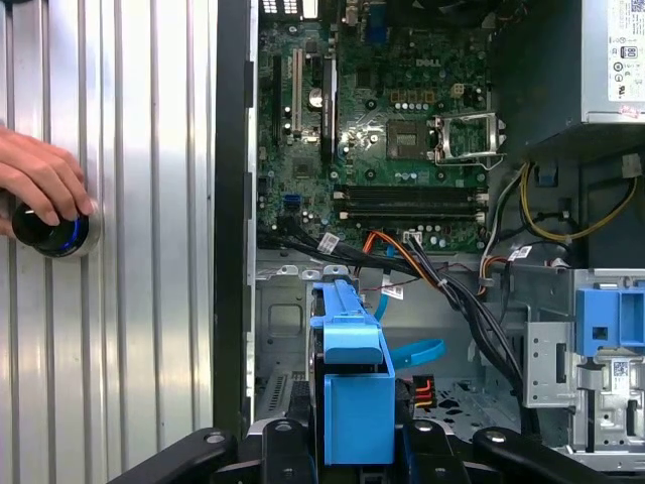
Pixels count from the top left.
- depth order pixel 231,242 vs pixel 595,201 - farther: Pixel 595,201
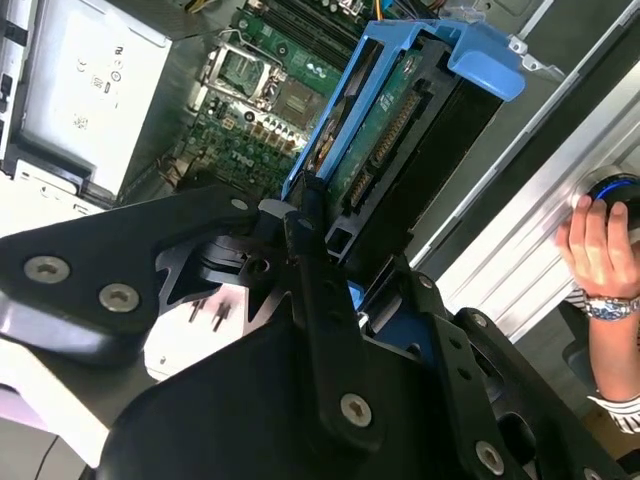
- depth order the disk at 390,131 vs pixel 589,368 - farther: Pixel 589,368
